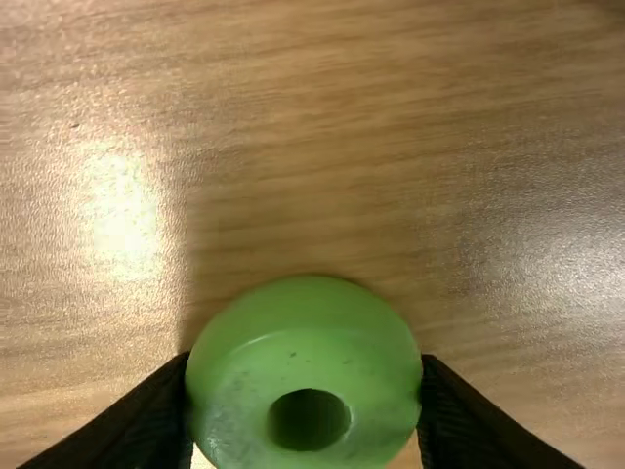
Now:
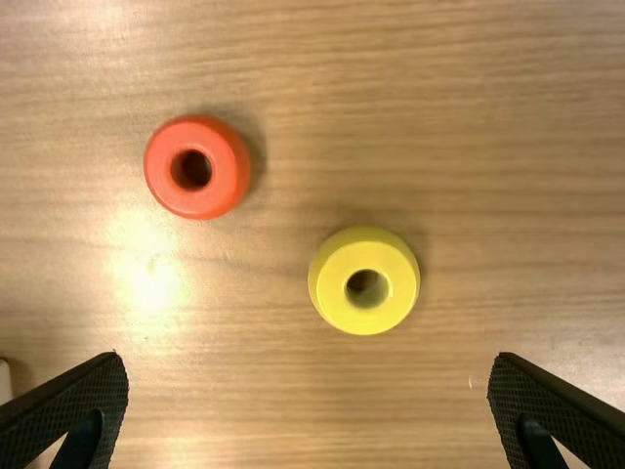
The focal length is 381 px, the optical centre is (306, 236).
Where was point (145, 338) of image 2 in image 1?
[72, 127]
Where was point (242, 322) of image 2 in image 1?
[330, 42]
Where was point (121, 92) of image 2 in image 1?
out of view
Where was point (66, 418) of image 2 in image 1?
on the gripper
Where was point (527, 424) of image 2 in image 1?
on the gripper
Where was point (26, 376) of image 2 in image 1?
out of view
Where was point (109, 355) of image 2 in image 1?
on the gripper
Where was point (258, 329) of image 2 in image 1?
[372, 59]
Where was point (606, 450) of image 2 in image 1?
on the gripper
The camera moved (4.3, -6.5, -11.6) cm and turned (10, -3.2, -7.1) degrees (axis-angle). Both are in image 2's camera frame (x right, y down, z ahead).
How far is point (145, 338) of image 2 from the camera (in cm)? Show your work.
In image 1: (72, 127)
Lens distortion: small
Corrected for the turn = (72, 127) rotated by (-10, 3.2, 7.1) degrees = (119, 174)
Parallax in y = 174 - 338 = -164 px
Pixels from centre = 174 - 236 = -62 px
Depth = (focal length · move down - pixels from centre · move ahead) / parallax = (381 · (-6.5) - (-62) · (-11.6)) / (-164) = (-2476.5 - 719.2) / (-164) = -3195.7 / (-164) = 19.5 cm
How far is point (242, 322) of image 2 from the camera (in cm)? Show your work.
In image 1: (330, 42)
Lens distortion: small
Corrected for the turn = (330, 42) rotated by (-10, 3.2, 7.1) degrees = (368, 124)
Parallax in y = 124 - 322 = -198 px
Pixels from centre = 124 - 236 = -112 px
Depth = (focal length · move down - pixels from centre · move ahead) / parallax = (381 · (-6.5) - (-112) · (-11.6)) / (-198) = (-2476.5 - 1299.2) / (-198) = -3775.7 / (-198) = 19.1 cm
